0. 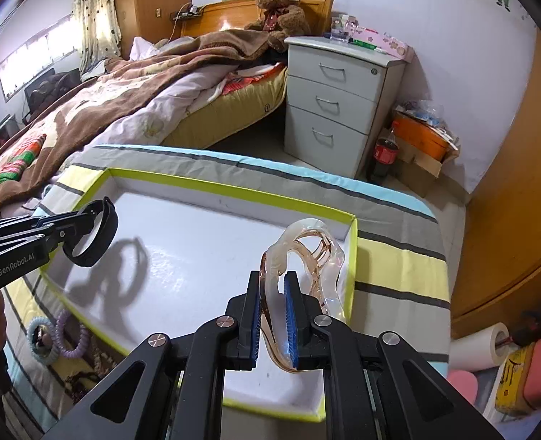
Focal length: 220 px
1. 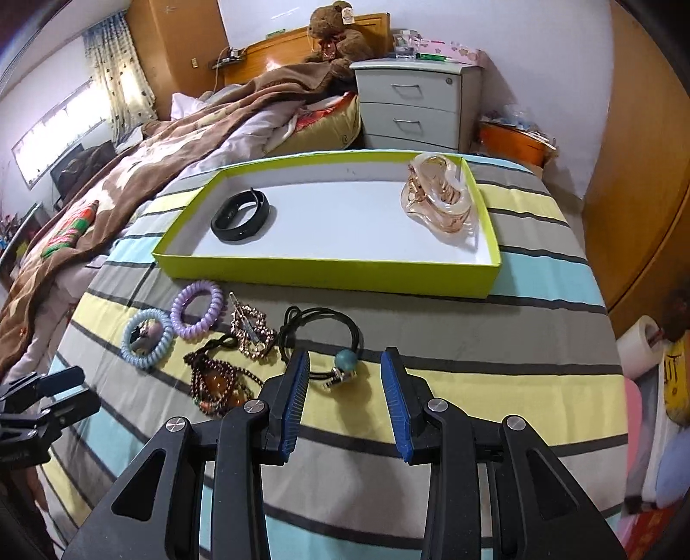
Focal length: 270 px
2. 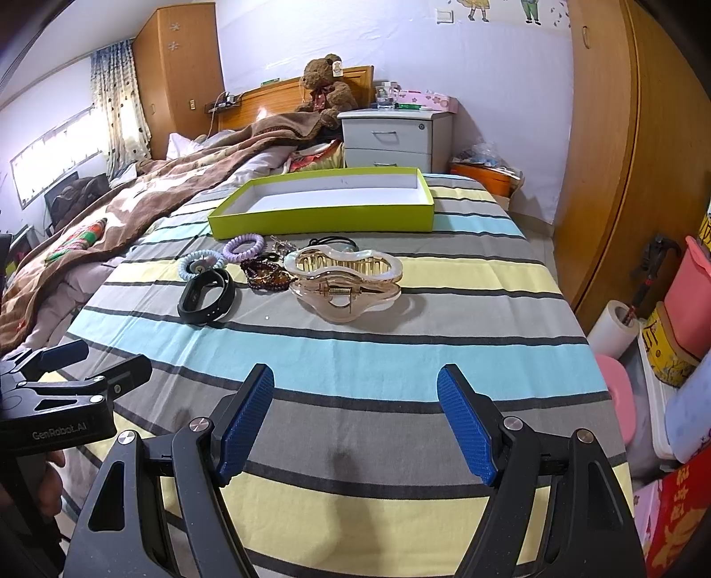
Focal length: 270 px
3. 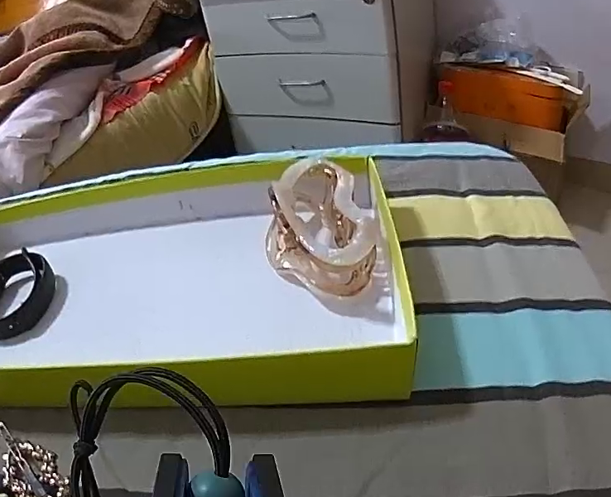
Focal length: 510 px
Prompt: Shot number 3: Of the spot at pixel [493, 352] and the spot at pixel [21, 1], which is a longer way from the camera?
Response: spot at pixel [21, 1]

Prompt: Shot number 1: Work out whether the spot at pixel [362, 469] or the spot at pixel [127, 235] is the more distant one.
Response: spot at pixel [127, 235]

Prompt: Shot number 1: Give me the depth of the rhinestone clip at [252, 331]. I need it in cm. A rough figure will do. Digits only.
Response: 16

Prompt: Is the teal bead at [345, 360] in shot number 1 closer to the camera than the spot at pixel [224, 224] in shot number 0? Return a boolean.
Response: True

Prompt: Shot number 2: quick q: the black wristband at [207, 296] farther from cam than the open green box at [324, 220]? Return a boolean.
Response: False

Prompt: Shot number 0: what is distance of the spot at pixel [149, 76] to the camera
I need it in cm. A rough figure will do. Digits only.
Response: 79

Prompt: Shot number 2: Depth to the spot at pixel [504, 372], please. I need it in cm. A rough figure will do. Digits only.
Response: 16

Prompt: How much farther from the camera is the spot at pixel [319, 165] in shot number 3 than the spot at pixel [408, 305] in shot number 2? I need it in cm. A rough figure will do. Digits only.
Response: 7

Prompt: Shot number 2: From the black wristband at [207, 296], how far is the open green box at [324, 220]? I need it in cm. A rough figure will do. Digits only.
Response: 15

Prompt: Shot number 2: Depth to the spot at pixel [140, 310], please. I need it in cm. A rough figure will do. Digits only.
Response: 23

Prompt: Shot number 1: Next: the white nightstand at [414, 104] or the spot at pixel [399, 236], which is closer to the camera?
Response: spot at pixel [399, 236]

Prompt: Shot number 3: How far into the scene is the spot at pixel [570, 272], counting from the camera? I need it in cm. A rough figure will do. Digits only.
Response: 25

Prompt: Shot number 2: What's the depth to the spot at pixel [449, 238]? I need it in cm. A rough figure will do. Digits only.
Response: 28

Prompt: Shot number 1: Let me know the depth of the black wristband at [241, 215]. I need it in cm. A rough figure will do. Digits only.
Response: 26

